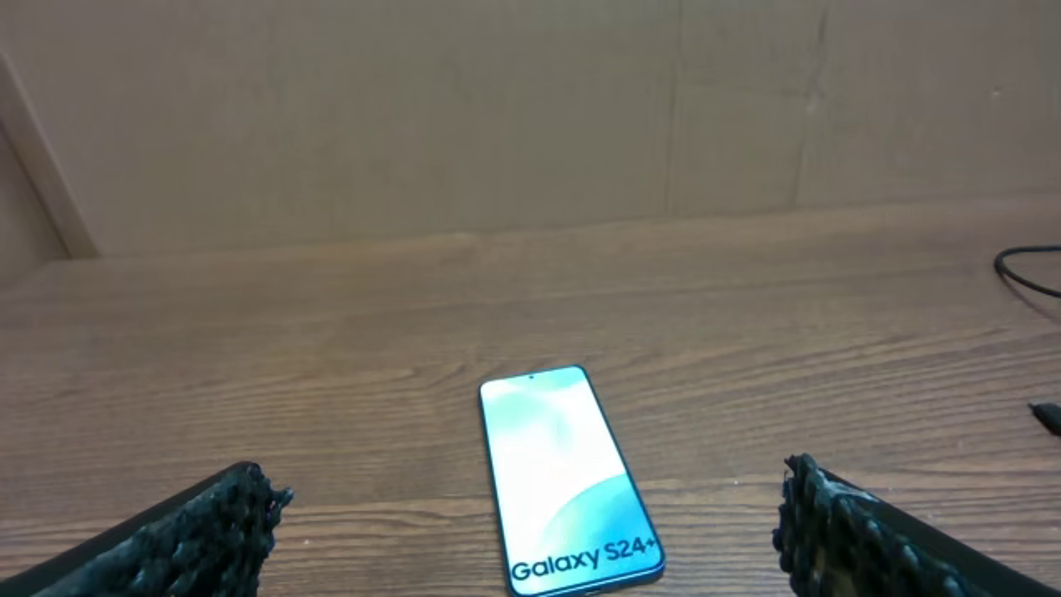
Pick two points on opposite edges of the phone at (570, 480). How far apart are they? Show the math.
True size ≈ 7.3 cm
Opposite edges: (494, 493), (626, 471)
Size in the image = √((626 - 494)² + (493 - 471)²) = 134 px
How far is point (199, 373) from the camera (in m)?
0.423
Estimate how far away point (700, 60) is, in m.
0.545
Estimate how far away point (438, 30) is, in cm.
52.7
